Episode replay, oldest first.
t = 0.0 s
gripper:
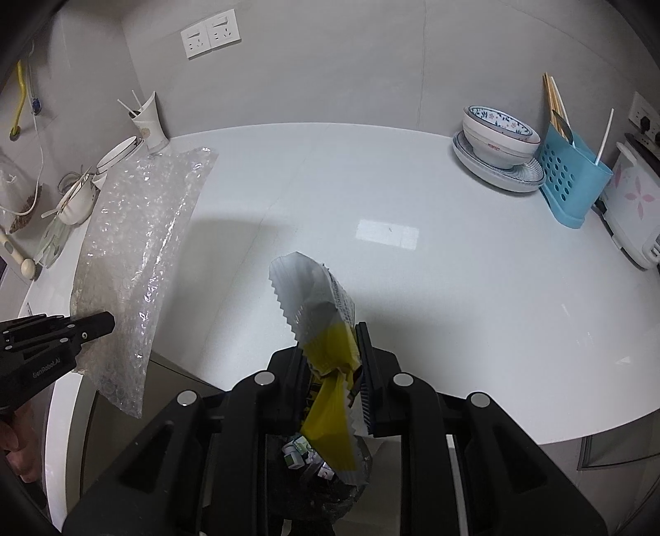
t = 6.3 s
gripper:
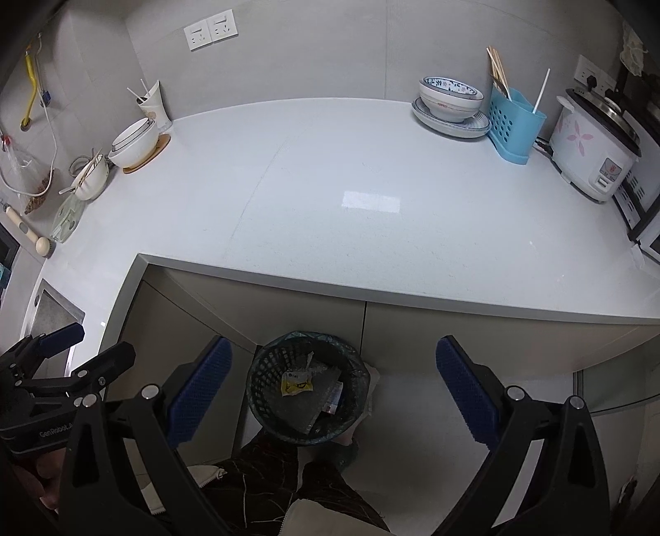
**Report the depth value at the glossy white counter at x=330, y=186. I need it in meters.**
0.387 m

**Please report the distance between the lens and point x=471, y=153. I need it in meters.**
0.425 m

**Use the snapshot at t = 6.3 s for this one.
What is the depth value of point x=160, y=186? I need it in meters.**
0.461 m

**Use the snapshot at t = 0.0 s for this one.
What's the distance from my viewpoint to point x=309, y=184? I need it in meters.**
0.335 m

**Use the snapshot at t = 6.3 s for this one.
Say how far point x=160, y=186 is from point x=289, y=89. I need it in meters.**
0.388 m

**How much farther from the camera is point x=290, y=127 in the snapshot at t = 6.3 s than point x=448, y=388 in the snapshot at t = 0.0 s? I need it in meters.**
0.337 m

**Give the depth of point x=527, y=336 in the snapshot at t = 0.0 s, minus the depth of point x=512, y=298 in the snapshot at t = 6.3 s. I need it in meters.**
-0.064 m

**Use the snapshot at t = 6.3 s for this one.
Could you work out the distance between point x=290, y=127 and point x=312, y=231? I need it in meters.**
0.340 m

